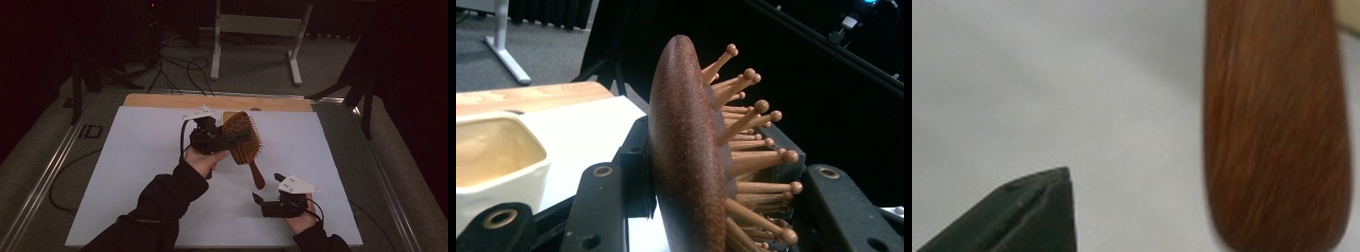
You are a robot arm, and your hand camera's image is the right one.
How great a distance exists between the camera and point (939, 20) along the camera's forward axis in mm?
322

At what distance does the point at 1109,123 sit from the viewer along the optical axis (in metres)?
0.245

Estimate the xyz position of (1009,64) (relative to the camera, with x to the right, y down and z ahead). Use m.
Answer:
(-0.062, -0.031, 0.285)

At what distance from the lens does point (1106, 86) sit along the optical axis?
0.265m

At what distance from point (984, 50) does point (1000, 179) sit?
0.096 metres

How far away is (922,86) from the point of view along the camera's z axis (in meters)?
0.279

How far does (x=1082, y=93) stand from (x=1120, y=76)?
21mm

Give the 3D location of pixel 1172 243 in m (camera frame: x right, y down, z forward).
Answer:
(0.014, 0.045, 0.193)

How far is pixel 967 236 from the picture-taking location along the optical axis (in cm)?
7.4

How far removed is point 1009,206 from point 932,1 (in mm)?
287

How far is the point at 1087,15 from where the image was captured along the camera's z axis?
31.2 centimetres

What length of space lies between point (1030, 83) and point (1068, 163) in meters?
0.061

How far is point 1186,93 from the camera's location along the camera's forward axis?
254 millimetres

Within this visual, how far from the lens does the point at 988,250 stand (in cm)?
7.1

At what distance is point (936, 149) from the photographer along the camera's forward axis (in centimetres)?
24.5

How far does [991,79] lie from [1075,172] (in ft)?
0.269

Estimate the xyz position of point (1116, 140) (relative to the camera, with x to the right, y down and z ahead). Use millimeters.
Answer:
(-8, 7, 237)

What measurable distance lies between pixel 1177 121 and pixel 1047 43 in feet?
0.309
